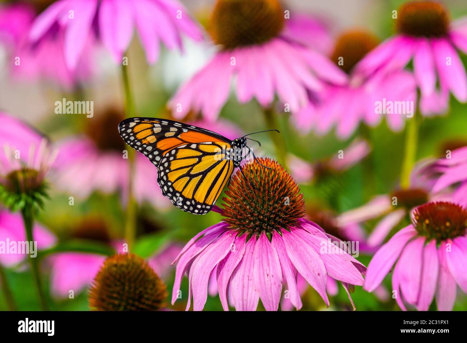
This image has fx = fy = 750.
Tell me how far into the scene the monarch butterfly sits, measured from the camera. Report lengths in cm. A rough figure will do.

39

Depth of the green flower stem at pixel x=131, y=164 from the viewer in cm? A rough figure will do.

41

I want to know how far the drooping pink petal at pixel x=207, y=268 is from the camera. Report lengths in cm. A rough figure will do.

31

If I'm looking through this camera, how far away is the spiky flower cone at pixel x=262, y=199 in cm? A rough figure will do.

33

Based on this photo, what's the distance between the drooping pink petal at pixel x=207, y=268 and the green flower stem at pixel x=131, y=164 in cm? A rough figure will do.

11

Is the distance from the camera to the pink coneflower at pixel x=261, y=247 smaller than the distance from the camera to the surface at x=124, y=14? Reply YES or NO.

YES.

I need the actual distance from the pink coneflower at pixel x=261, y=247 to the monarch butterfly at pixel x=186, y=159, not the on-screen one. Report lengths in cm. A rough figure will do.

9

